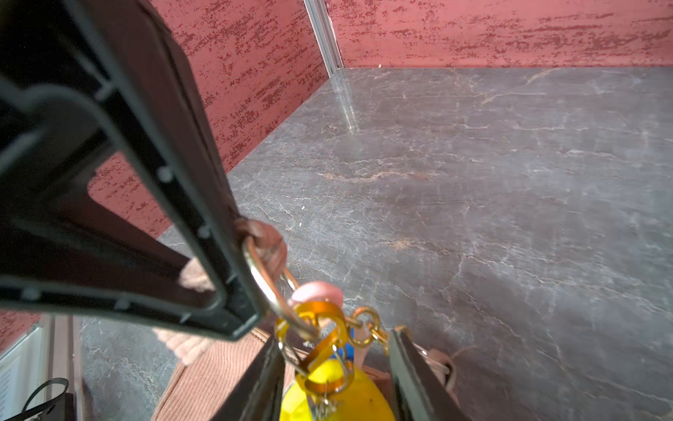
[request] Is pixel column 621, row 358 nearer to the camera than pixel column 362, row 284, or the other way round?
[reply] Pixel column 621, row 358.
[request] Between pixel column 486, row 11 and pixel column 621, row 358, what's the distance?
[reply] 45.6 cm.
[request] Find the depth of pixel column 402, row 172.
[reply] 34.0 cm.
[request] Distance of pixel column 205, row 320 from the lens?
[reply] 6.8 cm.
